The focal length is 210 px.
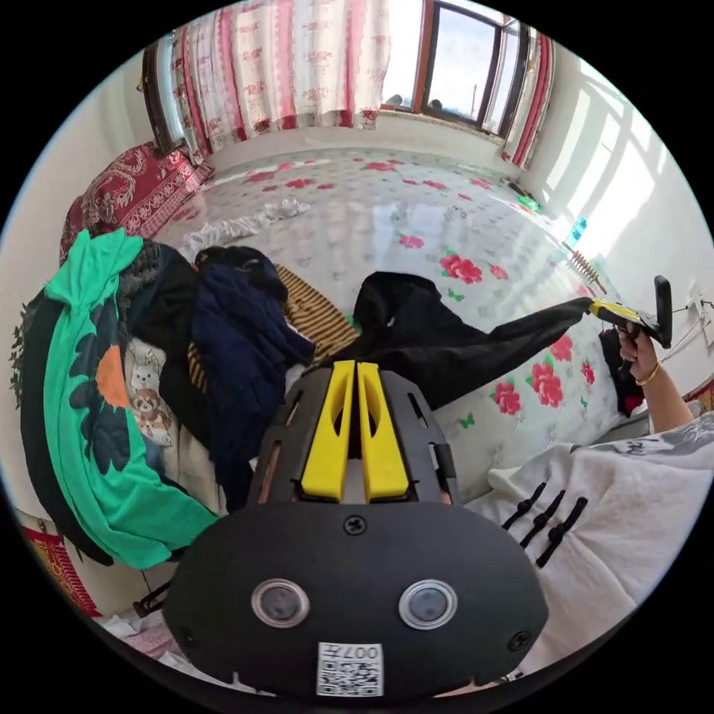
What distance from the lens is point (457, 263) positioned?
616 millimetres

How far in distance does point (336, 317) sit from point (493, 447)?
470 mm

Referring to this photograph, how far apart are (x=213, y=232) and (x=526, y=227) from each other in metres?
1.63

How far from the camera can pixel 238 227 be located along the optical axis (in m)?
0.65

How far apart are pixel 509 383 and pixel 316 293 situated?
1.800 ft

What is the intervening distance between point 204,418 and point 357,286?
481 mm

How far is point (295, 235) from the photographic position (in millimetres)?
653

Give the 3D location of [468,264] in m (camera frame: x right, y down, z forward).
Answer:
(0.377, -0.341, 0.621)

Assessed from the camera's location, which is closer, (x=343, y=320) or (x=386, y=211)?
(x=343, y=320)

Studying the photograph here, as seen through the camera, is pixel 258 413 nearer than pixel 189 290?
Yes

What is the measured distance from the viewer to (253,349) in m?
0.39

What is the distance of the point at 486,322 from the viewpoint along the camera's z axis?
51.8cm

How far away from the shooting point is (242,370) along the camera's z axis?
350mm

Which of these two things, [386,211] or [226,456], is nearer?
[226,456]

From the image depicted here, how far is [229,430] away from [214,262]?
50.4 centimetres

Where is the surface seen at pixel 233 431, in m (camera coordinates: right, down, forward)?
(-0.220, 0.120, 0.315)

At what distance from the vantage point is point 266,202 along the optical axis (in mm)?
785

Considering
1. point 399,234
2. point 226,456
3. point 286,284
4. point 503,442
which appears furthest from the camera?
point 399,234

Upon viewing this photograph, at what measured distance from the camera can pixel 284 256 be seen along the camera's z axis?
602 millimetres

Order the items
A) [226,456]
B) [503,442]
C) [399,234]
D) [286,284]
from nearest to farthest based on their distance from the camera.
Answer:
[226,456], [503,442], [286,284], [399,234]

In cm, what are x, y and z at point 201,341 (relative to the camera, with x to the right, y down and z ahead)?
(-31.8, -4.3, 35.0)

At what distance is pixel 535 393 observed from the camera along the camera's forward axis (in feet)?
1.42

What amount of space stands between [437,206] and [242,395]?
43.51 inches
